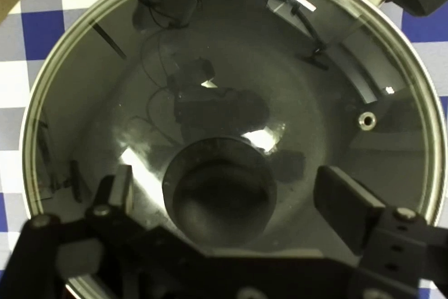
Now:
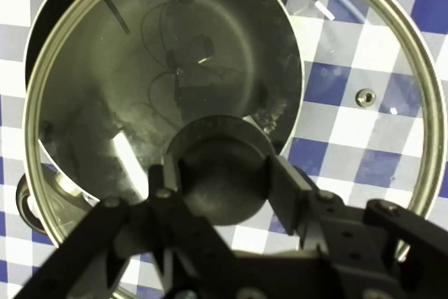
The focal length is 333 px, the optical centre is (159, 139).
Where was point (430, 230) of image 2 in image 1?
on the gripper
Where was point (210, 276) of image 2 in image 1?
on the gripper
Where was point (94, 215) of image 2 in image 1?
on the gripper
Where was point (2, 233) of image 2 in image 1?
out of view
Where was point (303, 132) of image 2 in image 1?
hidden
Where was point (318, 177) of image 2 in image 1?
hidden
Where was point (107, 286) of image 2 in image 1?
on the gripper
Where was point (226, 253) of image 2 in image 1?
on the gripper
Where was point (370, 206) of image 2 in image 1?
on the gripper
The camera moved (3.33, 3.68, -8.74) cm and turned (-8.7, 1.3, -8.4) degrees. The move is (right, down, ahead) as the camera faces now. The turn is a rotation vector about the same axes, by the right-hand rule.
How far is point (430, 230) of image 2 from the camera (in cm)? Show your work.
In image 1: it moves with the camera, so can't triangulate
Depth ≈ 10.6 cm
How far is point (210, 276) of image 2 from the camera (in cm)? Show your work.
In image 1: it moves with the camera, so can't triangulate
Depth ≈ 8.0 cm
